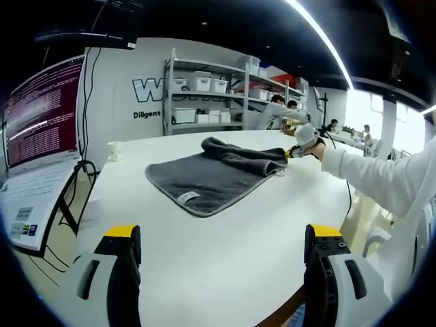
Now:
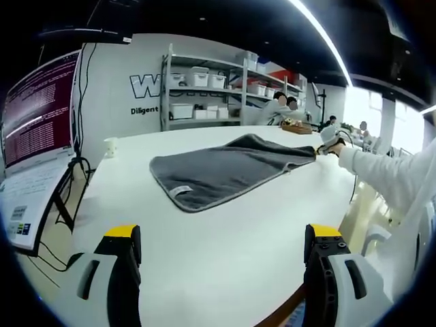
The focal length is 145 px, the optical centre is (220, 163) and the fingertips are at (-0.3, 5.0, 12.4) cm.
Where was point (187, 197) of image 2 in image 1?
[191, 201]
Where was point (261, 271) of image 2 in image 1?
[262, 272]
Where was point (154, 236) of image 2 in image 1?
[158, 239]
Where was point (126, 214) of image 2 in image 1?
[129, 218]
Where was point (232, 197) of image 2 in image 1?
[238, 198]
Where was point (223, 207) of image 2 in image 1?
[229, 210]
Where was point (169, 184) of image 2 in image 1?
[172, 189]
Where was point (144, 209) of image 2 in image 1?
[148, 213]
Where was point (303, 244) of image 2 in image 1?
[303, 244]
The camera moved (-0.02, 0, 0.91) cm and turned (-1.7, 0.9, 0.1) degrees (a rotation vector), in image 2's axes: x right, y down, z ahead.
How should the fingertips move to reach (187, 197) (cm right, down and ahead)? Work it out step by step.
In image 1: (191, 201)
Lens distortion: small
Corrected for the turn = (191, 201) rotated by (1.7, -0.9, -0.1) degrees = (189, 197)
Parallax in x = 189 - 187 = 2 px, too small to triangulate
Estimated depth ~ 30.8 cm
Right of the camera ~ -7.3 cm
Down from the camera ~ 7.5 cm
Offset = (right, down, depth) - fingertips = (-7.3, 7.5, 30.8) - (-0.3, 5.0, 12.4) = (-7.0, 2.5, 18.4) cm
Between the fingers? no
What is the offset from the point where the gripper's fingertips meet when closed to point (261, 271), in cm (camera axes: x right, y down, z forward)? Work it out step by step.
In image 1: (262, 272)
Lens distortion: too large to triangulate
Estimated depth ~ 15.7 cm
Right of the camera ~ 5.8 cm
Down from the camera ~ 15.4 cm
Offset = (right, down, depth) - fingertips = (5.8, 15.4, 15.7) - (-0.3, 5.0, 12.4) = (6.1, 10.4, 3.3) cm
Between the fingers? no
